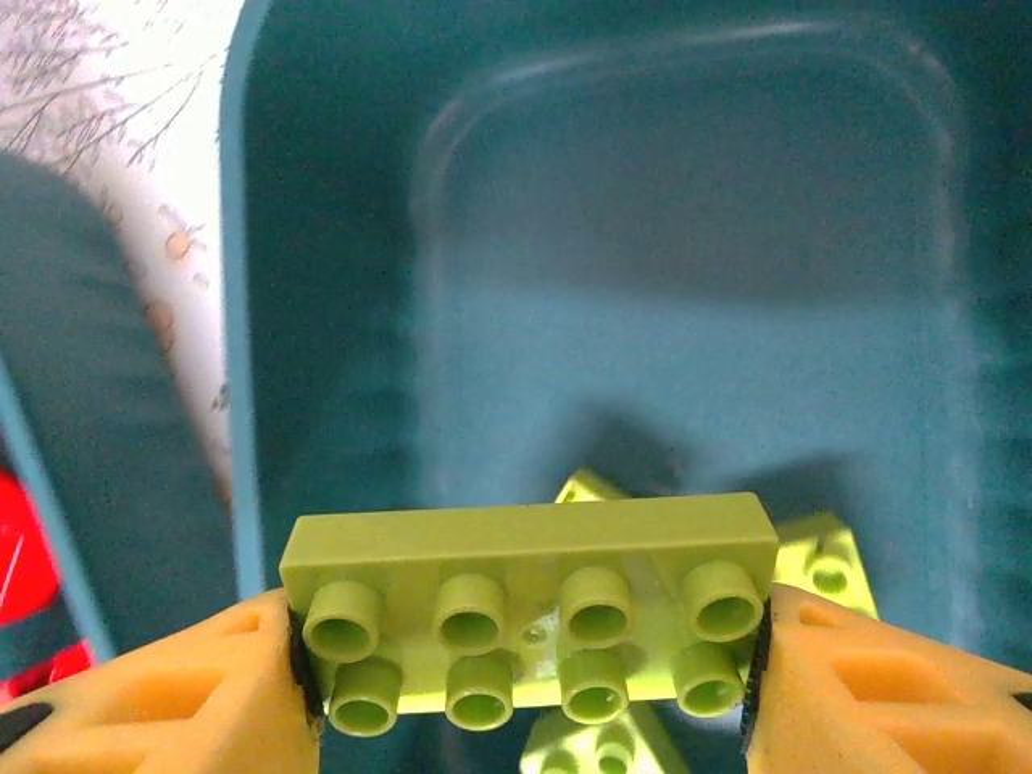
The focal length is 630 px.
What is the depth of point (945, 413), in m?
0.147
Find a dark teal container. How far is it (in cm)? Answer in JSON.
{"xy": [679, 245], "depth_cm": 16.0}
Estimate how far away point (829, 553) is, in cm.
13.7
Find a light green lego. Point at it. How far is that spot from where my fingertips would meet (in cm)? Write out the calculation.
Where the fingertips would meet: at (528, 626), depth: about 9.3 cm
Light green lego: at (586, 608), depth: about 8.3 cm
Ahead = object depth - fingertip depth = 8.3 - 9.3 = -1.0 cm
Right of the fingertips: about 0.7 cm
Down from the fingertips: about -0.6 cm
Straight-line distance = sqrt(ahead^2 + right^2 + down^2) = sqrt((-1.0)^2 + 0.7^2 + (-0.6)^2) = 1.4 cm
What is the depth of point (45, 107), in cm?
20.7
